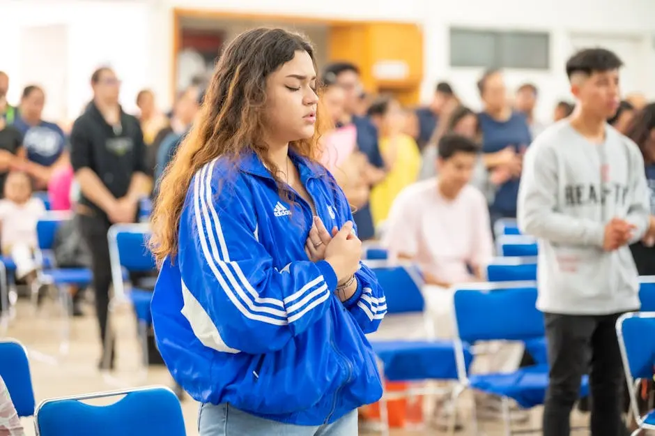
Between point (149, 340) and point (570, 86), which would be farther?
point (149, 340)

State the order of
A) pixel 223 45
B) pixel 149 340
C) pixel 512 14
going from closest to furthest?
pixel 223 45, pixel 149 340, pixel 512 14

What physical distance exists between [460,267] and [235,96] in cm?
573

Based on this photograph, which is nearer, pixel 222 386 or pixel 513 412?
pixel 222 386

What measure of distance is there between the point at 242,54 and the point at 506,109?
1032 centimetres

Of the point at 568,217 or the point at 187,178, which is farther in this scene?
the point at 568,217

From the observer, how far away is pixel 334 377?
12.2 ft

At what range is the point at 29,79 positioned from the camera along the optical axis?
26226mm

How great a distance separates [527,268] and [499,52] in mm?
21215

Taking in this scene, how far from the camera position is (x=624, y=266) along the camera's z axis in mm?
6717

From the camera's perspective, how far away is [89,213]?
1111 cm

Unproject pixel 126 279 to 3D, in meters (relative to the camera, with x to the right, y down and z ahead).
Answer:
(-1.59, 0.48, 14.88)

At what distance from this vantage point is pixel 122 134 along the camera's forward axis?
36.6ft

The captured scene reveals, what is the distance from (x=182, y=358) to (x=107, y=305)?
7575mm

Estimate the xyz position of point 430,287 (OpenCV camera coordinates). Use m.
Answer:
(0.50, 0.34, 9.19)

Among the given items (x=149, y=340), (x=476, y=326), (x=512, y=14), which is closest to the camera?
(x=476, y=326)

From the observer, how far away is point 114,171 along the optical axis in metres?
11.1

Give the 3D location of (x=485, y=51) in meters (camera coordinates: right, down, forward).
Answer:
(2.52, -2.64, 30.05)

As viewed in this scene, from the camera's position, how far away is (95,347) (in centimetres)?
1283

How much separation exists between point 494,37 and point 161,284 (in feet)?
87.2

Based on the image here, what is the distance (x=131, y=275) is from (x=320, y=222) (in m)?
7.90

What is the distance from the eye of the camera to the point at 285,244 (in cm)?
378

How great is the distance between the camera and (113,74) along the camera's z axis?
11132 millimetres
